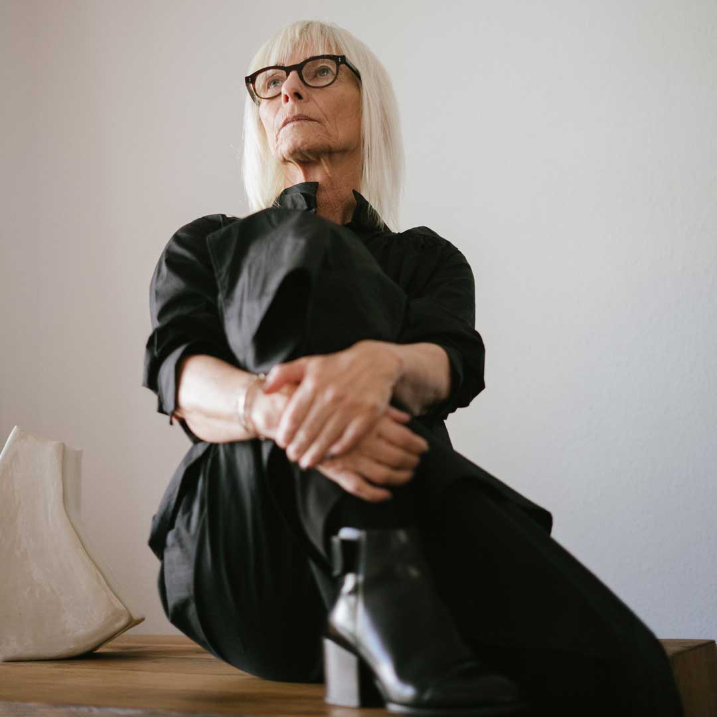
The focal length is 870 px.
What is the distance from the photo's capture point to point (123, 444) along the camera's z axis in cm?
233

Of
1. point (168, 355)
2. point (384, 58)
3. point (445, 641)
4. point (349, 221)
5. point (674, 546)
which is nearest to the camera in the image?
point (445, 641)

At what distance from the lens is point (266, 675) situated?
3.09 ft

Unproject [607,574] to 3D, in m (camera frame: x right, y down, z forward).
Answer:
(0.52, 0.45, 1.81)

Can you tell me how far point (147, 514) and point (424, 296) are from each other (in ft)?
4.63

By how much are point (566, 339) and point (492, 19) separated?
79cm

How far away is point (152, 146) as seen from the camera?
2424mm

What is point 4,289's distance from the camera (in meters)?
2.37

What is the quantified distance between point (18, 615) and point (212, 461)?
57 centimetres

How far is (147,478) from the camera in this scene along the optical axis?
2309 millimetres

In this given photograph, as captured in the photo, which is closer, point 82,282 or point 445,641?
point 445,641

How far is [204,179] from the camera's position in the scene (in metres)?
2.36

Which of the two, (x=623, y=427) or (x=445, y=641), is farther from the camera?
(x=623, y=427)

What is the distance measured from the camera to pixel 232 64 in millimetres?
2363

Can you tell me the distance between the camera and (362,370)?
773mm

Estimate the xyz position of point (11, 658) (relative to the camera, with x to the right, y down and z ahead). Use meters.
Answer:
(-0.50, 0.43, 1.25)

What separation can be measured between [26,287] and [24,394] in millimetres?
299

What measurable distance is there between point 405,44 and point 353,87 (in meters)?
0.92

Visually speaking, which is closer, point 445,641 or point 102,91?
point 445,641

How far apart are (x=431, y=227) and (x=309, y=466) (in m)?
1.45

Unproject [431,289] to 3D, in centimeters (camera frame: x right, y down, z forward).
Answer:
(10, -10, 119)

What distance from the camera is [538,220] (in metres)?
1.96

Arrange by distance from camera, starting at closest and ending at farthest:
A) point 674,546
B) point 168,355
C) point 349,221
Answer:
point 168,355, point 349,221, point 674,546
